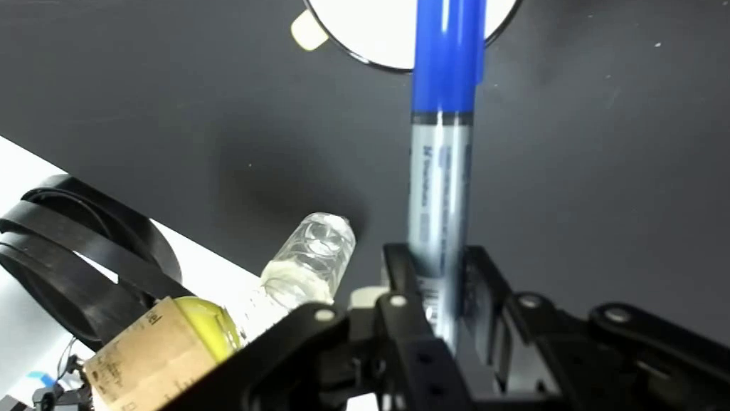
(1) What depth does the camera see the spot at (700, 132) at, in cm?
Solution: 29cm
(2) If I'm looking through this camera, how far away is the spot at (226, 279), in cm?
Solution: 52cm
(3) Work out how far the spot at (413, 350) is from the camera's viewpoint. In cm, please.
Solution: 10cm
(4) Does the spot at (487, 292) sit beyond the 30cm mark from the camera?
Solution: no
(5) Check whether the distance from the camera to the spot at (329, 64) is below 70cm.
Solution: yes
